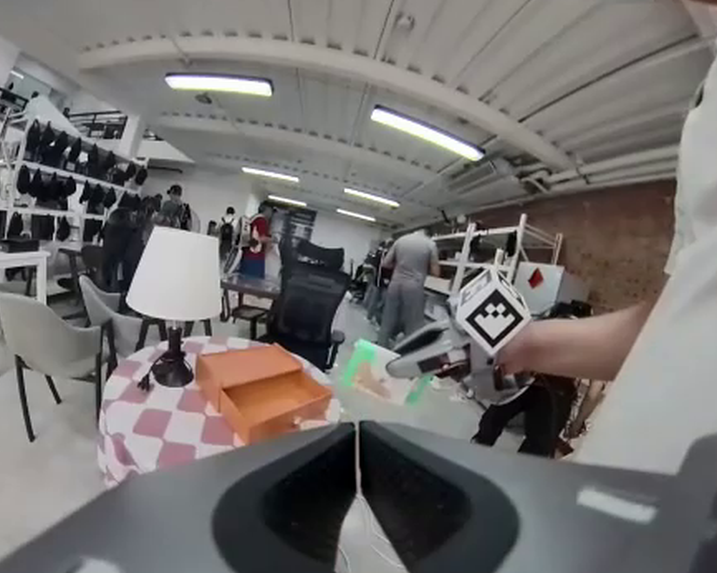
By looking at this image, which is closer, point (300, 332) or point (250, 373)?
point (250, 373)

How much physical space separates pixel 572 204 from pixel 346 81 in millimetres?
2839

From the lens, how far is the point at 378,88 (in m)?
2.25

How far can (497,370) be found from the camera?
0.29 m

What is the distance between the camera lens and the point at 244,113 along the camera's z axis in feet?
10.36

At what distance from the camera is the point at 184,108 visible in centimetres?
299.3

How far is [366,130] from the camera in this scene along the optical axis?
127.21 inches

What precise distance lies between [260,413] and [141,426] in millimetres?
253

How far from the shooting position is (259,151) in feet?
14.18

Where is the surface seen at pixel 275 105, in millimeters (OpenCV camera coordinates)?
(-1080, -2462, 2880)

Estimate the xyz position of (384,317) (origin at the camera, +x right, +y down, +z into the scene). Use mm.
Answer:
(306, 351, 2842)

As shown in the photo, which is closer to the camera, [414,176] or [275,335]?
[275,335]

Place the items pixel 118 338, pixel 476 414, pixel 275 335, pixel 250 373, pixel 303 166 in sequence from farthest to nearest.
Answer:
pixel 303 166 → pixel 476 414 → pixel 275 335 → pixel 118 338 → pixel 250 373

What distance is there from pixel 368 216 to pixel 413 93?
10.568ft

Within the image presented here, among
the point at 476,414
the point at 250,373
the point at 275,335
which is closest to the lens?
the point at 250,373

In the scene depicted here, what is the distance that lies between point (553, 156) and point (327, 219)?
13.285 feet

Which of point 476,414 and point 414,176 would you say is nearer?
point 476,414

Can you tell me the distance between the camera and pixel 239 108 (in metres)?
3.00

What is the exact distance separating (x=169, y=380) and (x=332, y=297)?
1.34m

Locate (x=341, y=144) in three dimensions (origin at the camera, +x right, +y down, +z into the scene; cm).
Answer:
(-25.1, -230.7, 378.5)

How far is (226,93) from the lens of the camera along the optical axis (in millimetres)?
2574

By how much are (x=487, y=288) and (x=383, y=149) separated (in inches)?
162.24

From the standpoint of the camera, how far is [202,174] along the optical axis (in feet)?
15.64
